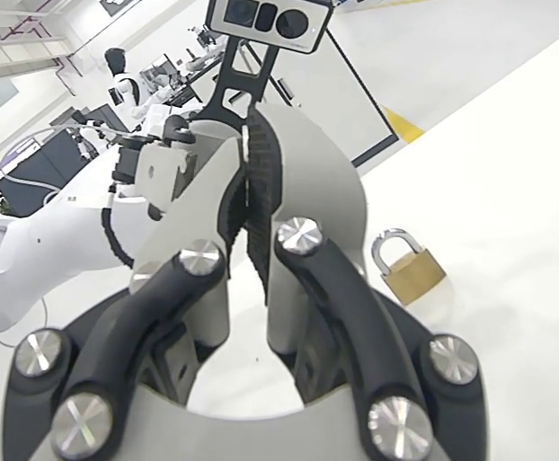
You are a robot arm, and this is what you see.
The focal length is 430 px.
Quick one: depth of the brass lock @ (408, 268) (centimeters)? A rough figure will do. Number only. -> 37
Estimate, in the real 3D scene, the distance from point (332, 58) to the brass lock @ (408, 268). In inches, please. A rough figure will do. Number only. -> 70
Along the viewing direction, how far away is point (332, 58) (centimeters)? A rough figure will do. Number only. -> 193
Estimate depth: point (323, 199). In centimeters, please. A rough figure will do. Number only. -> 10
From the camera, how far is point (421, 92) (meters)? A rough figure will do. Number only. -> 2.46
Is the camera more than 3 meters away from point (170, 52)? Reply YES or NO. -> YES
